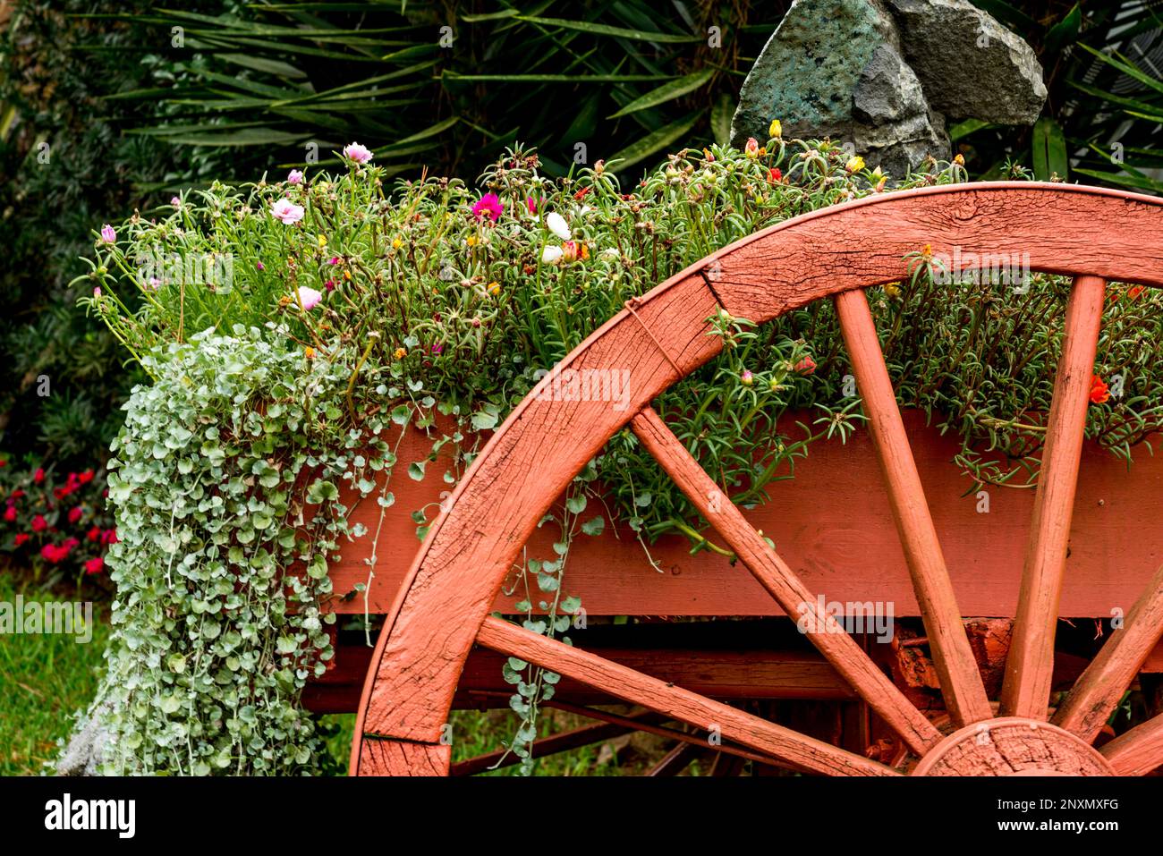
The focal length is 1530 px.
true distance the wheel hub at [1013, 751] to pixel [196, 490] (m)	0.80
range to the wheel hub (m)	1.36
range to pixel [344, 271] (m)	1.56
